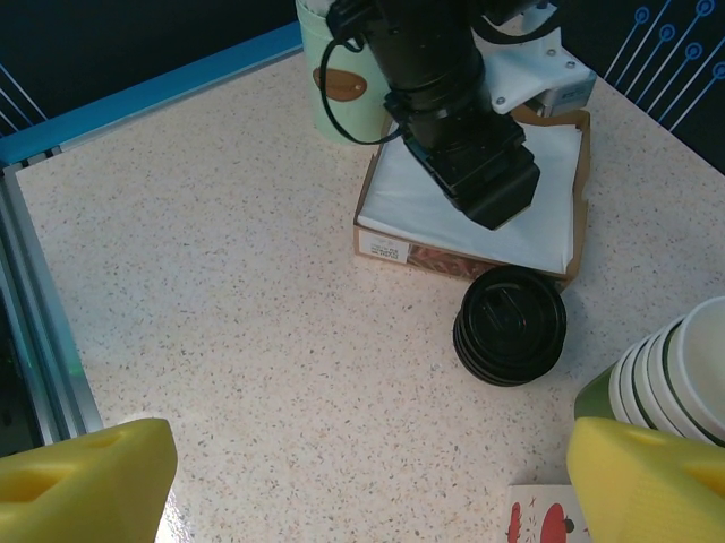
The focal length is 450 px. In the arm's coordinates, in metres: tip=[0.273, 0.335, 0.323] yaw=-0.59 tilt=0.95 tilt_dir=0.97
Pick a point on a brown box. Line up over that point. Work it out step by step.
Brown box: pixel (470, 264)
Spot straight below the gripper: (365, 493)
Error right in the image ≈ 0.101 m
Error up in the image ≈ 0.192 m
Image right, in the arm's axes = (cos(yaw), sin(yaw)) = (cos(-0.59), sin(-0.59)) = (0.831, -0.556)
Image up, in the arm's axes = (-sin(yaw), cos(yaw)) = (0.556, 0.831)
Move = error right * image right + error up * image up = 0.101 * (0.831, -0.556) + 0.192 * (0.556, 0.831) = (0.191, 0.103) m
Target = tip + move = (0.273, 0.335) + (0.191, 0.103) = (0.464, 0.438) m
Length of the move = sqrt(0.191^2 + 0.103^2) = 0.217 m
Lined up before the move (within 0.02 m)? 0.217 >= 0.02, so no
